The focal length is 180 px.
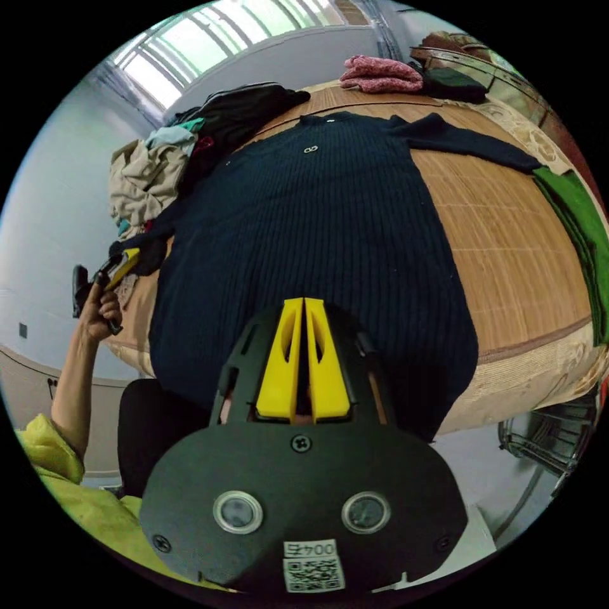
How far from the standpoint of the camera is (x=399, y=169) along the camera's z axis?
0.805 ft

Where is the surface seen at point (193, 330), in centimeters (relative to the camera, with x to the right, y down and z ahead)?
(-21.6, 4.6, 31.2)

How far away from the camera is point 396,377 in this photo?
0.576 ft

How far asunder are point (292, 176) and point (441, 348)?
0.44 meters

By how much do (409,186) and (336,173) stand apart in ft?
0.50

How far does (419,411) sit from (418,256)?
193 mm

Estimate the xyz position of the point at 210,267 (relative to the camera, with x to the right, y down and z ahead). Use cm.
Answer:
(-19.9, -8.8, 35.1)

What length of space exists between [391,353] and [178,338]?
15.76 inches

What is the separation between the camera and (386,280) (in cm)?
21.0

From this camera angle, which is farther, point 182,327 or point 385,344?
point 182,327

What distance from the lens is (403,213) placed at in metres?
0.22

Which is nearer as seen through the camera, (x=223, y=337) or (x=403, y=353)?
(x=403, y=353)

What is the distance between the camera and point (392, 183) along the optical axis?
245 mm

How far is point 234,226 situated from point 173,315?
0.26 meters

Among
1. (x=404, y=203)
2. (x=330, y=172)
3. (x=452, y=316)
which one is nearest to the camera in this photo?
(x=452, y=316)

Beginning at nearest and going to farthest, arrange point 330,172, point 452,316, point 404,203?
point 452,316 < point 404,203 < point 330,172

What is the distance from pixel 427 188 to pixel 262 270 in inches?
13.07

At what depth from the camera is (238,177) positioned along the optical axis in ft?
1.51

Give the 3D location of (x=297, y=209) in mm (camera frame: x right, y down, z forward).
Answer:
(-8, -189, 309)

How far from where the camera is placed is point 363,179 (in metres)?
0.27

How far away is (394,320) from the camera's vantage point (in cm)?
19.3

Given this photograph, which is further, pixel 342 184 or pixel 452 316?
pixel 342 184

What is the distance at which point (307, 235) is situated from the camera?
27.9cm
